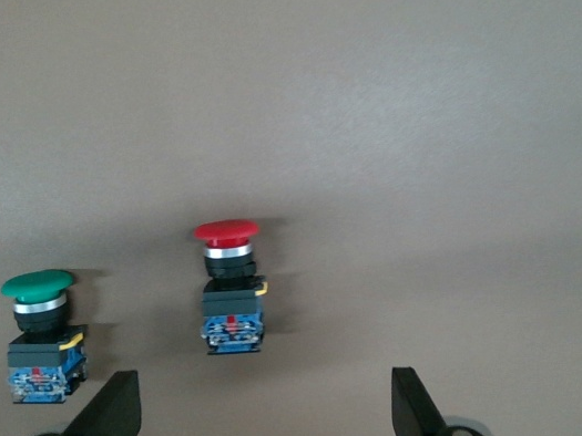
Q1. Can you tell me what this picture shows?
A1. It shows two mushroom-style push buttons, one red and one green, on a plain greyish-beige surface, with two dark gripper fingers at the bottom edge.

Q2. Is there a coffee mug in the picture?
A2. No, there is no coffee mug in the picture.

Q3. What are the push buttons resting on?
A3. They are resting on a plain, light greyish-beige surface.

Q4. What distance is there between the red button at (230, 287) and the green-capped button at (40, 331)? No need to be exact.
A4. 12cm

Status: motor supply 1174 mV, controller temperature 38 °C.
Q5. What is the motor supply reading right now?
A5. The motor supply reads 1174 mV.

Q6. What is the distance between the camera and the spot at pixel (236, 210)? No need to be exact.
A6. 28cm

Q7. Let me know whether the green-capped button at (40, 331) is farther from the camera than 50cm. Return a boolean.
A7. false

